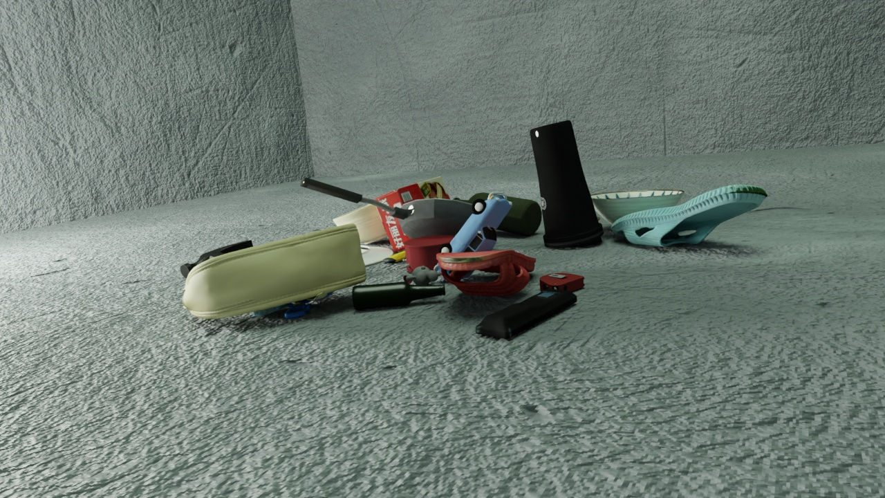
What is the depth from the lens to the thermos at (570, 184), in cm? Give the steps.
Edge pixels: (559, 121), (576, 246)
True span parallel to the image plane ≈ 22.2 cm
Span in the image = √((576 - 559)² + (246 - 121)²) = 126 px
Focal length ≈ 630 px
Depth = focal length × true span / span in the image = 630 × 22.2 / 126 = 111.0 cm
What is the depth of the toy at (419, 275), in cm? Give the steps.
Edge pixels: (403, 276), (440, 275)
True span parallel to the image plane ≈ 5.3 cm
Span in the image = √((440 - 403)² + (276 - 275)²) = 37 px
Depth = focal length × true span / span in the image = 630 × 5.3 / 37 = 90.2 cm
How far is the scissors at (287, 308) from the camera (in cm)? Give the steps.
Edge pixels: (251, 314), (330, 294)
True span parallel to the image plane ≈ 11.6 cm
Span in the image = √((330 - 251)² + (314 - 294)²) = 81 px
Depth = focal length × true span / span in the image = 630 × 11.6 / 81 = 90.2 cm
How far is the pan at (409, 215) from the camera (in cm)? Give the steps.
Edge pixels: (301, 185), (486, 209)
True span parallel to the image plane ≈ 31.8 cm
Span in the image = √((486 - 301)² + (209 - 185)²) = 187 px
Depth = focal length × true span / span in the image = 630 × 31.8 / 187 = 107.1 cm
